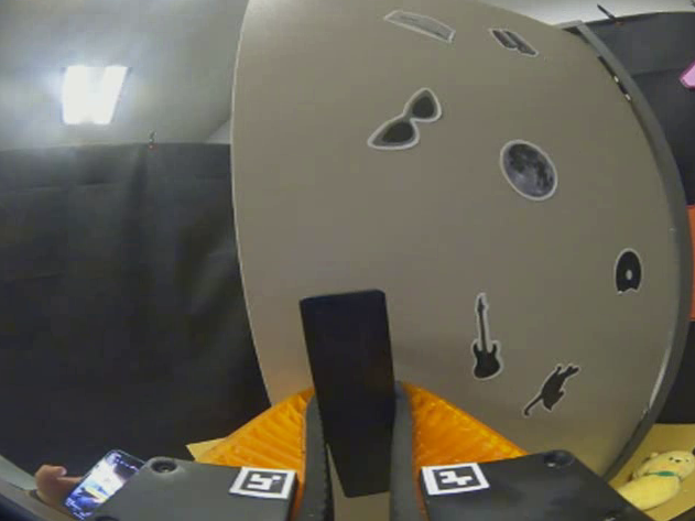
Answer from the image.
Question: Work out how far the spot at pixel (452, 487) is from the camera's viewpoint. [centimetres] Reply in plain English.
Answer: Along the camera's viewing axis, the spot at pixel (452, 487) is 6.2 cm out.

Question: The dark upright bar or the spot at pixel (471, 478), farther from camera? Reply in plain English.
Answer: Looking at the dark upright bar and the spot at pixel (471, 478), the one further back is the dark upright bar.

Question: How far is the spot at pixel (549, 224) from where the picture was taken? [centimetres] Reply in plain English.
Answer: The camera depth at the spot at pixel (549, 224) is 17.6 cm.

